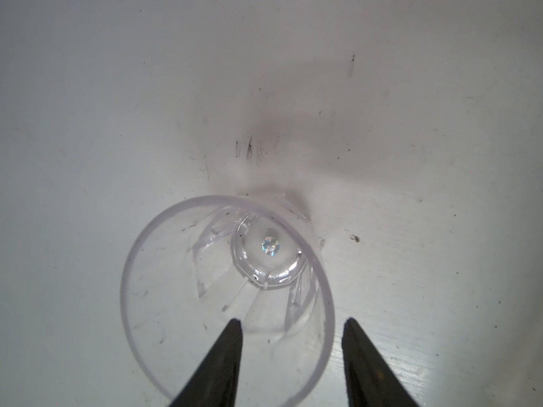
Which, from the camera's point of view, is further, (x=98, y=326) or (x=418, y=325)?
(x=98, y=326)

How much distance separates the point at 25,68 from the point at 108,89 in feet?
0.264

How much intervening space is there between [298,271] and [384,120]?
0.117 metres

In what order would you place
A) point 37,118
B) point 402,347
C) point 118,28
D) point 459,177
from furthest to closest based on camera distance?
point 37,118, point 118,28, point 402,347, point 459,177

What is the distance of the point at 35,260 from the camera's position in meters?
0.227

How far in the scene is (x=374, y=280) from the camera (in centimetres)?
16.0

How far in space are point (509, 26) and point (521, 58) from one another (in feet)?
0.065

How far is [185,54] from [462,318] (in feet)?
0.872

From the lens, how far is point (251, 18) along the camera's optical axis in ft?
0.527

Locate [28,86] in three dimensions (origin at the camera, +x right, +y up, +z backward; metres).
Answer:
(-0.203, 0.093, -0.209)

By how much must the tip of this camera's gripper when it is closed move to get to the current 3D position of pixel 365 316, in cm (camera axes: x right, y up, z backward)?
(6.2, -2.8, -6.9)

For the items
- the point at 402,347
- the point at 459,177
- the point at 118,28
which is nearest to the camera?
the point at 459,177

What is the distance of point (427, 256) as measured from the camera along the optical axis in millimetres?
150

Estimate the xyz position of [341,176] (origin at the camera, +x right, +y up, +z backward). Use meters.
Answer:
(0.050, 0.018, -0.158)

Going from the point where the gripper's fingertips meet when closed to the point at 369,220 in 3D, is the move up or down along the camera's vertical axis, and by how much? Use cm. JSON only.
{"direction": "up", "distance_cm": 3.8}

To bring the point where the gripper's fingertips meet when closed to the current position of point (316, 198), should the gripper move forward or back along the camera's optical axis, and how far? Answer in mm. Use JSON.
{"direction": "forward", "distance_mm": 68}

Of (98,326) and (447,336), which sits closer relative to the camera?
(447,336)

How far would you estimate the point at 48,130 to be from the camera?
8.22 inches

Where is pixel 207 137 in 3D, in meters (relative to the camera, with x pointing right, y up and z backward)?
(-0.048, 0.047, -0.177)

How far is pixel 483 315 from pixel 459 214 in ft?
0.220

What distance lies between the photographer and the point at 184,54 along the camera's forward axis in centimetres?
17.5

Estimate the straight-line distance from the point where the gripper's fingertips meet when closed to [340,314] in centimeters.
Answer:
9.0

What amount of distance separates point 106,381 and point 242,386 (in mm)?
197

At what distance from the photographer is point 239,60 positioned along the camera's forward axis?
0.166 metres

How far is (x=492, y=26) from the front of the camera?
0.418 feet

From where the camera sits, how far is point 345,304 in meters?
0.166

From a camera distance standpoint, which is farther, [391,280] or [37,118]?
[37,118]
